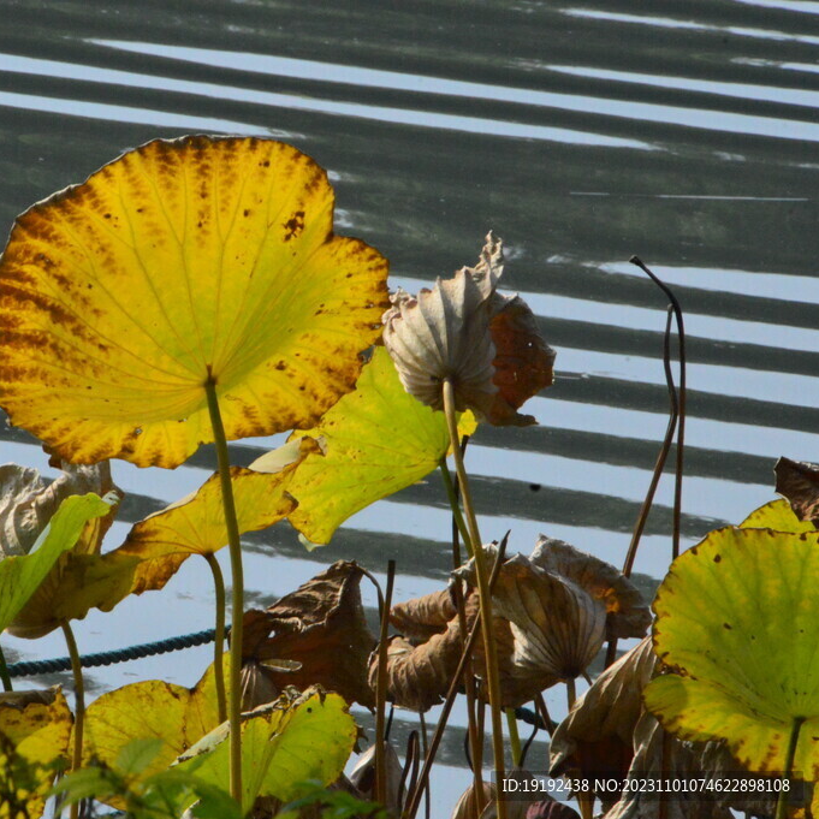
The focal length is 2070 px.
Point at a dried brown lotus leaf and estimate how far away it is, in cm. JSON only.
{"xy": [470, 344], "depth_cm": 192.7}
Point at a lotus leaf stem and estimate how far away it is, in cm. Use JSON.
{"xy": [236, 600], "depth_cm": 187.3}
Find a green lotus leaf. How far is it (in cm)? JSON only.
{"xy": [363, 450], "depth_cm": 223.6}
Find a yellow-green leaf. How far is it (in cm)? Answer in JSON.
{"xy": [176, 303], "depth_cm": 194.0}
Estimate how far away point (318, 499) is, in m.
2.270
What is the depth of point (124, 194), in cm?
189.0
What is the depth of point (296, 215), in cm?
191.1
